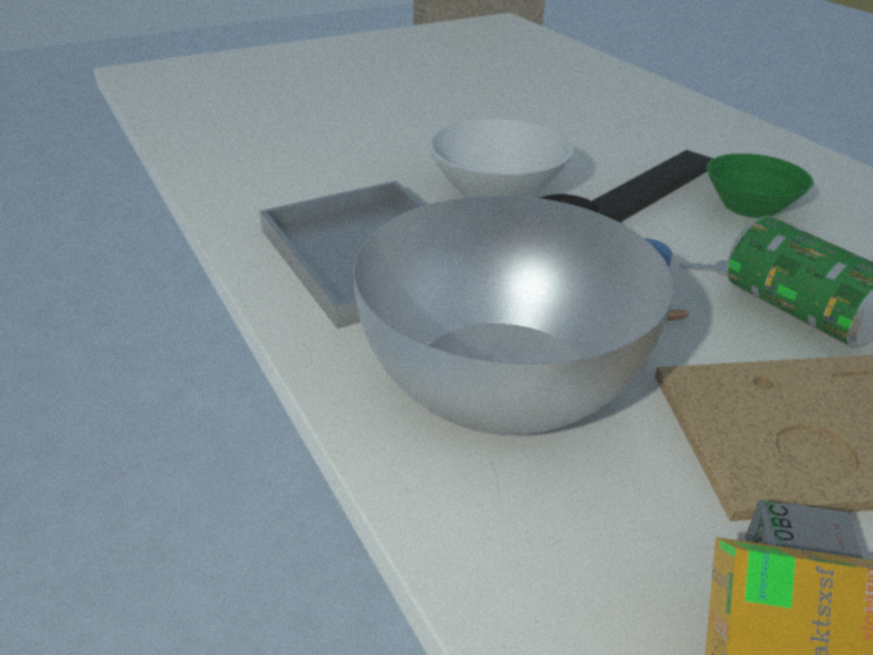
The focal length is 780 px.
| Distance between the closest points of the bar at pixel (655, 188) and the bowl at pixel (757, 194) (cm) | 3.1 cm |
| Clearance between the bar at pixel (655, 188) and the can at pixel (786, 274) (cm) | 13.6 cm |
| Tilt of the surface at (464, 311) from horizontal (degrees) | 46 deg |
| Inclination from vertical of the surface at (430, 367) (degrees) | 5 deg |
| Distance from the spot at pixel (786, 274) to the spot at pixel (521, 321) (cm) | 21.7 cm |
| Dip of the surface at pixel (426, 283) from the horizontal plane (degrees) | 61 deg |
